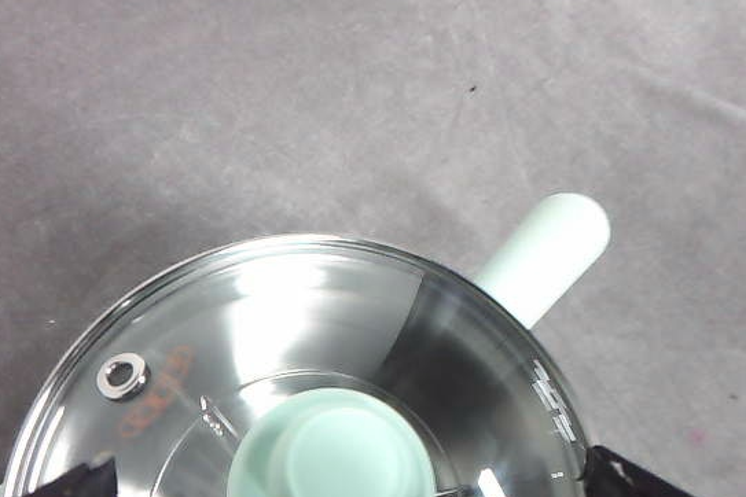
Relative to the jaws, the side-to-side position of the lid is one centimetre left.
